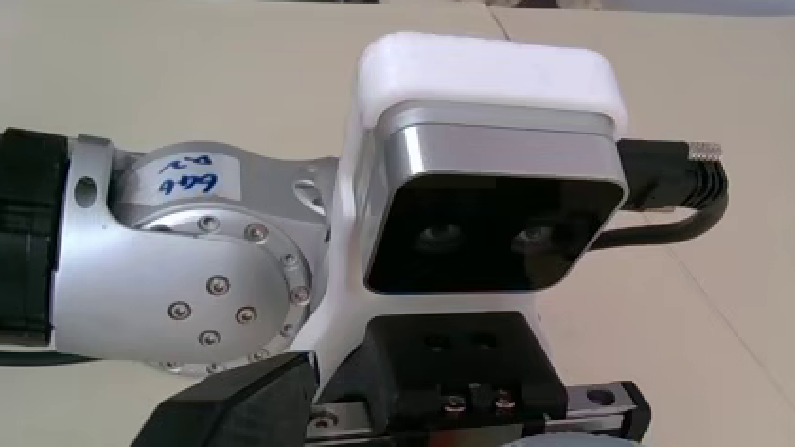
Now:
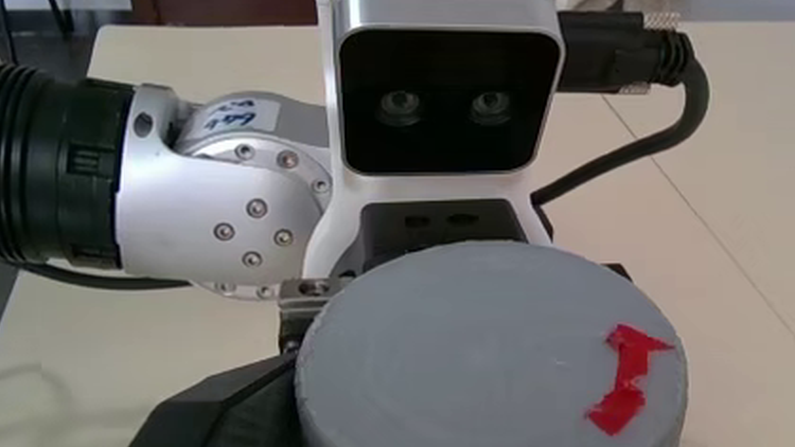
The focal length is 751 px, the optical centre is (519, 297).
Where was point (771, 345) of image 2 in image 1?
[722, 359]
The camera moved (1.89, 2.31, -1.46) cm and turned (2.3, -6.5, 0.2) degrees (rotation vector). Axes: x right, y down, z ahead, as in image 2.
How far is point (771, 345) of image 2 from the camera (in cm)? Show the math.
Match in image 1: (722, 359)
Lens distortion: small
With the camera's turn undone = (722, 359) rotated by (-2.3, 6.5, -0.2) degrees = (818, 392)
Parallax in x = 818 - 771 = 47 px
Pixels from centre = 818 - 519 = 299 px
Depth = (focal length * move right - pixels from centre * move ahead) / parallax = (751 * 1.89 - 299 * (-1.46)) / 47 = (1419.39 - (-436.54)) / 47 = 1855.93 / 47 = 39.5 cm
